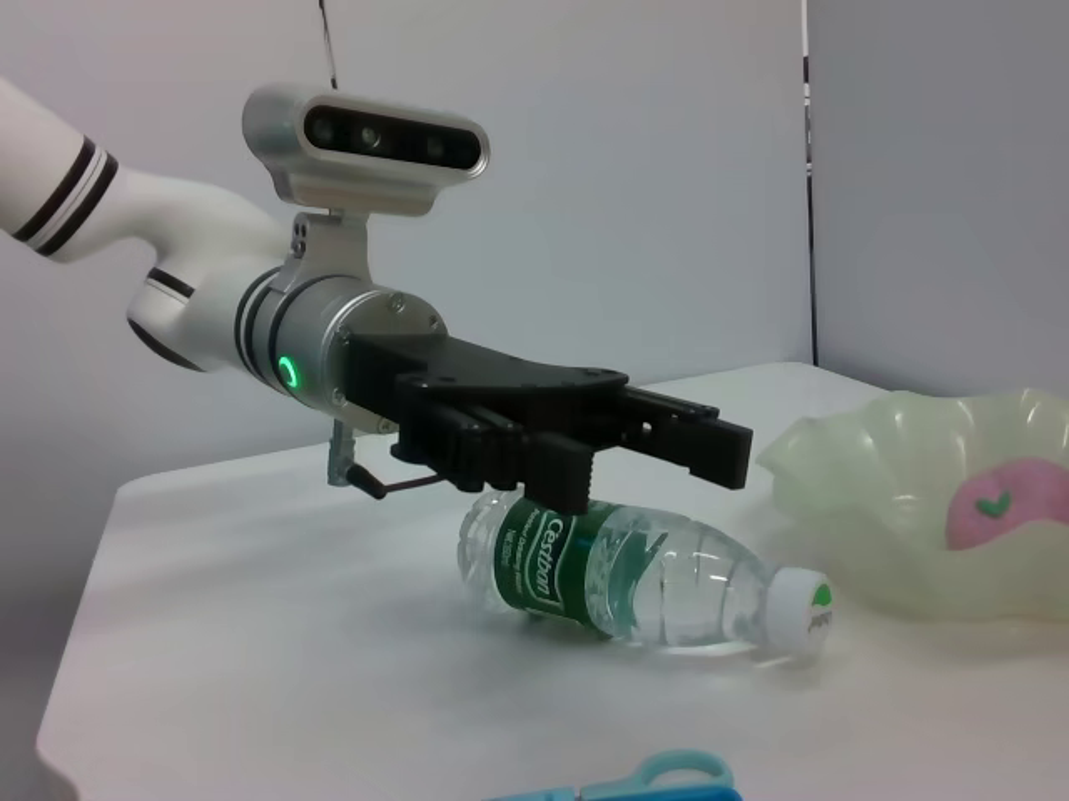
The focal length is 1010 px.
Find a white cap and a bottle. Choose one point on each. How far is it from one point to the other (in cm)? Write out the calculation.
White cap: at (799, 593), depth ≈ 40.9 cm
Bottle: at (652, 576), depth ≈ 43.4 cm
Gap in the image plane ≈ 5.6 cm
Depth gap = 43.4 − 40.9 = 2.5 cm
Distance = √(gap in the image plane² + depth gap²) = √(5.6² + 2.5²) = 6.1 cm
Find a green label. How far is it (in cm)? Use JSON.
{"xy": [543, 546], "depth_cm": 46.3}
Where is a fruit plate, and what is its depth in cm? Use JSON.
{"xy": [926, 501], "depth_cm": 56.5}
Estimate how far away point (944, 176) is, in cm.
73.8
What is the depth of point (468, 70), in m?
0.813
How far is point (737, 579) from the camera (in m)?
0.426
